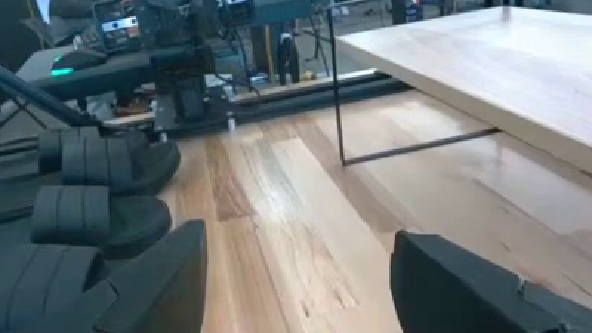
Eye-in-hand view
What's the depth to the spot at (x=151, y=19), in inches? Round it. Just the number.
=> 21
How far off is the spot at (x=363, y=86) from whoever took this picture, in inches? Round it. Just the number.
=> 31
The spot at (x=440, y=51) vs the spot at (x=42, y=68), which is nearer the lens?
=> spot at (x=440, y=51)
